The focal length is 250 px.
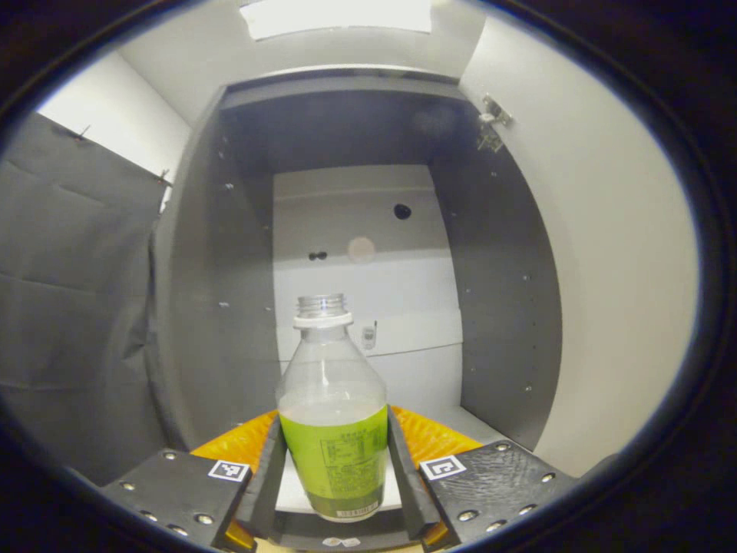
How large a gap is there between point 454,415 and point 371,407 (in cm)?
44.8

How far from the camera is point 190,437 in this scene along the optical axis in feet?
0.404

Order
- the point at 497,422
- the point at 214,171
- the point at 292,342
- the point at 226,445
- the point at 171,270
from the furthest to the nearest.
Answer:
the point at 292,342 > the point at 497,422 > the point at 214,171 > the point at 171,270 > the point at 226,445

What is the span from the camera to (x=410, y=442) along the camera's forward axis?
0.301 ft

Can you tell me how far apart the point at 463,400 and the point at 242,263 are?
1.711 feet

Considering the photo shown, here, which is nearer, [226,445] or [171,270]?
[226,445]

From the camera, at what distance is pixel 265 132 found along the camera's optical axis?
0.320 meters

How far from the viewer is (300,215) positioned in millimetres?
488

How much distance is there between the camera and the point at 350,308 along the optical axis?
46.5 cm

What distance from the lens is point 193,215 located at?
18.5 cm

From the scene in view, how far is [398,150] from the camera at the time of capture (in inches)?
17.96

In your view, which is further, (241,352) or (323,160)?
(323,160)

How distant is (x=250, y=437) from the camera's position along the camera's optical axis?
0.088 meters

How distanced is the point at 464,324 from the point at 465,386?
0.495ft

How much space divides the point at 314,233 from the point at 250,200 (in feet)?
0.533

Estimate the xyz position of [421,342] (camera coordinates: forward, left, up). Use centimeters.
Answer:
(46.8, -11.0, -14.6)

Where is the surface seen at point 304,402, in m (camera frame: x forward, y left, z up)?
(0.099, 0.028, -0.067)

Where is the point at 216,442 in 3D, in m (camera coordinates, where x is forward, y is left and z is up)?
(0.075, 0.069, -0.093)

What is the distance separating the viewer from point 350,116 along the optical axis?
320 millimetres

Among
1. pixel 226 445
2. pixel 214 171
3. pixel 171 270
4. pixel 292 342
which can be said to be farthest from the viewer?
pixel 292 342

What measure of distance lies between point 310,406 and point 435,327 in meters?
0.414

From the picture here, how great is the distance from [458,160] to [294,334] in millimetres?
485

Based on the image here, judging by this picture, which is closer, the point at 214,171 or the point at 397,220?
the point at 214,171
